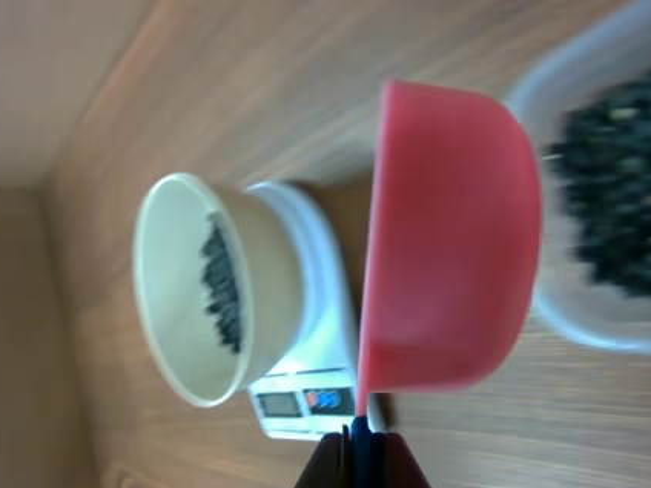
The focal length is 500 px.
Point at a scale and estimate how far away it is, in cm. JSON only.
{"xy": [303, 396], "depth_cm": 41.5}
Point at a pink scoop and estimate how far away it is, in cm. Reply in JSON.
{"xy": [456, 183], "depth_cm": 8.9}
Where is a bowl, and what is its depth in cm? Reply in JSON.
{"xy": [204, 370], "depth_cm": 40.0}
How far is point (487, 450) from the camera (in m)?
0.318
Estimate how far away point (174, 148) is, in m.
0.558
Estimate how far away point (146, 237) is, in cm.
40.1
